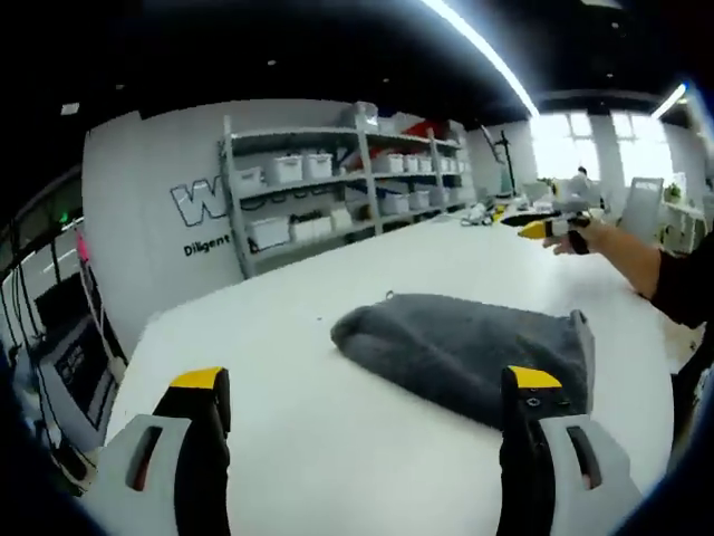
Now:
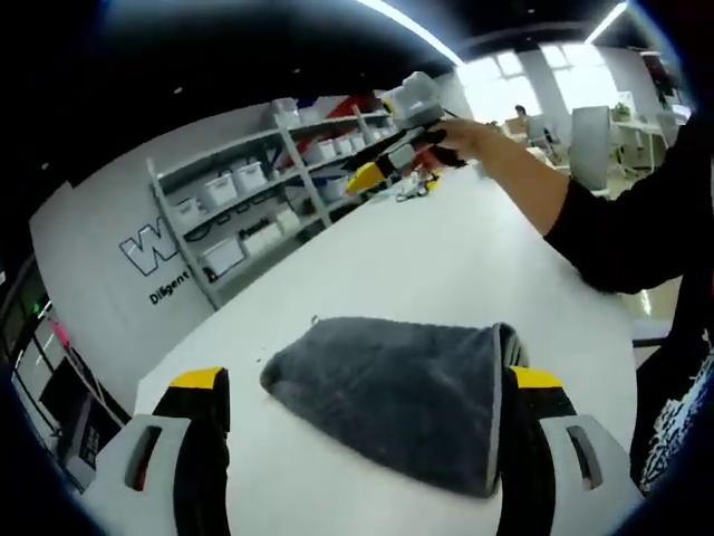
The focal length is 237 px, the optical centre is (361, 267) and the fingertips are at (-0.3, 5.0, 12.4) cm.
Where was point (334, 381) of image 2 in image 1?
[427, 340]
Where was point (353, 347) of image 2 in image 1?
[443, 316]
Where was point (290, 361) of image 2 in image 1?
[377, 316]
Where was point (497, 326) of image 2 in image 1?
[577, 314]
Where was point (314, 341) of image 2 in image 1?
[399, 305]
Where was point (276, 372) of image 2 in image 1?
[356, 324]
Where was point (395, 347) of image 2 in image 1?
[487, 322]
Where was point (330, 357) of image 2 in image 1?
[421, 321]
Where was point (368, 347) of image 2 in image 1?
[460, 318]
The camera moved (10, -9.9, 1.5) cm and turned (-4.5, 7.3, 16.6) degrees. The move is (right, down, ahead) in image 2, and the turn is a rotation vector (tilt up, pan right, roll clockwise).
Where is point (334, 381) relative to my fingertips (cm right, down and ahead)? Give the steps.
Same point in image 1: (427, 340)
Lens distortion: too large to triangulate
Estimated depth ≈ 27.8 cm
Right of the camera ≈ -3.4 cm
Down from the camera ≈ 14.6 cm
Offset = (right, down, depth) − fingertips = (-3.4, 14.6, 27.8) − (-0.3, 5.0, 12.4) = (-3.1, 9.6, 15.4) cm
Is that point where the fingertips would close? no
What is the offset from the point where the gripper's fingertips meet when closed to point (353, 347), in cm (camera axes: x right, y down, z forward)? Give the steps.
Same point in image 1: (443, 316)
Lens distortion: small
With the camera's turn undone = (443, 316) rotated by (4.5, -7.3, -16.6) degrees = (418, 276)
Parallax in y = 276 − 347 = -71 px
Pixels from centre = 276 − 267 = 9 px
Depth = (focal length × move down − pixels from centre × move ahead) ÷ parallax = (237 × (-9.9) − 9 × 1.5) ÷ (-71) = (-2346.3 − 13.5) ÷ (-71) = -2359.8 ÷ (-71) = 33.2 cm
Right of the camera ≈ -1.2 cm
Down from the camera ≈ 11.7 cm
Offset = (right, down, depth) − fingertips = (-1.2, 11.7, 33.2) − (-0.3, 5.0, 12.4) = (-0.9, 6.7, 20.8) cm
Is that point where the fingertips would close? no
